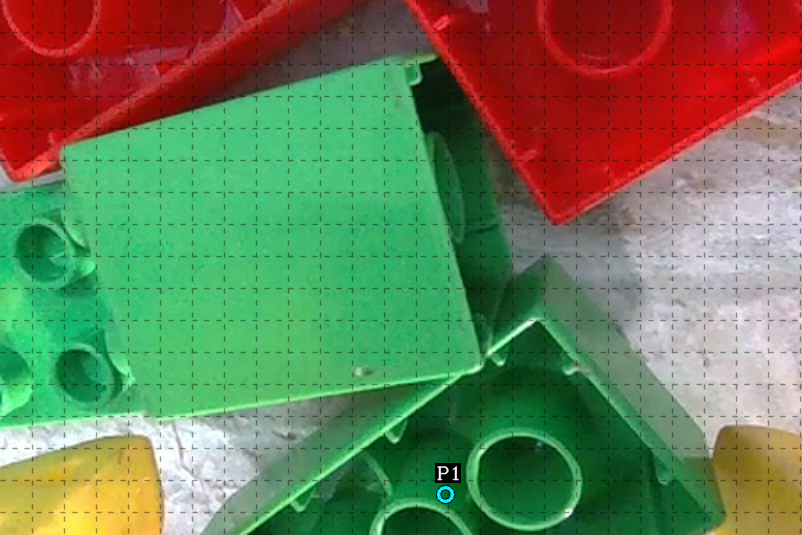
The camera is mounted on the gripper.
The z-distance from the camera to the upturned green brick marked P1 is 9.0 centimetres.
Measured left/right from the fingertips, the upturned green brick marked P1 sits 0.1 centimetres right.
